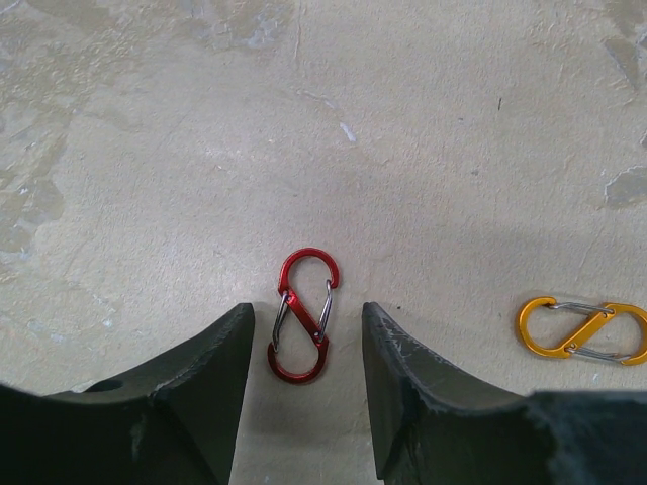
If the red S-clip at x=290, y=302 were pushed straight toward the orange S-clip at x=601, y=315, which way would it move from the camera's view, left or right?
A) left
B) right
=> B
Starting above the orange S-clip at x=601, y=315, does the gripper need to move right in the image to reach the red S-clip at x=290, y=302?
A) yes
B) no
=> B
